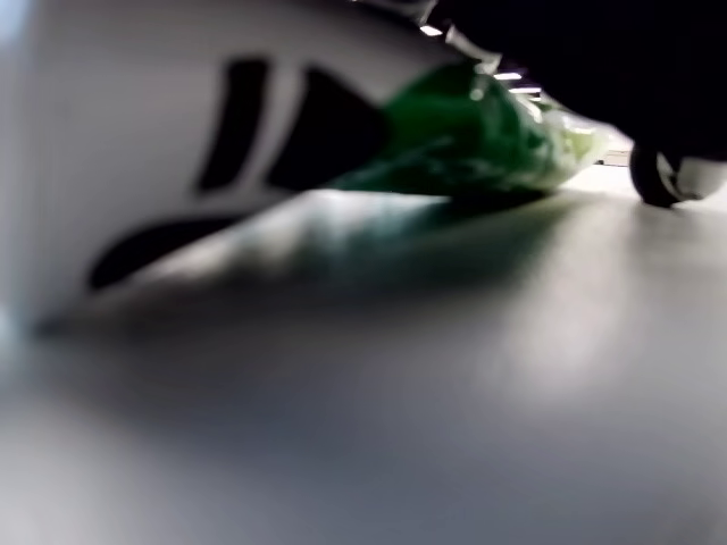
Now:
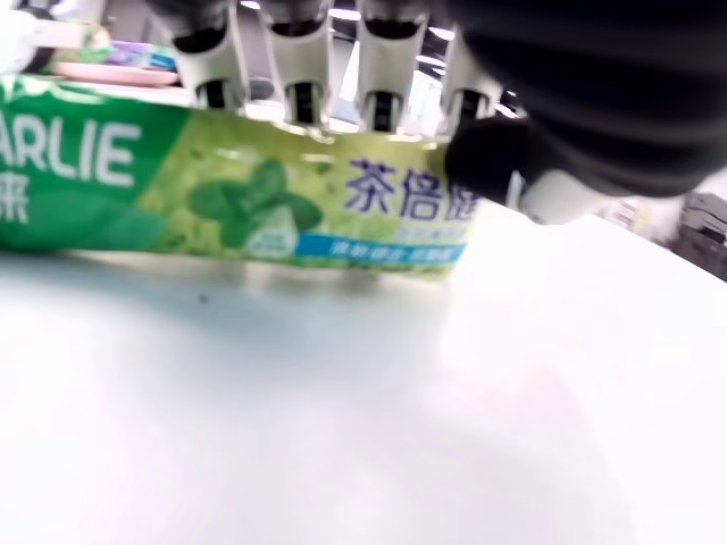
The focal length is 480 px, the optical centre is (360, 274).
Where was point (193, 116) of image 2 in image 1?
moved
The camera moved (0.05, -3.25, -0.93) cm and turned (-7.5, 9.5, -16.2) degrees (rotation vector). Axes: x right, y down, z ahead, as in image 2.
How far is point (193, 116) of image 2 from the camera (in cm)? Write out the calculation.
Match in image 1: it moved, so can't triangulate
Depth ≈ 11.6 cm
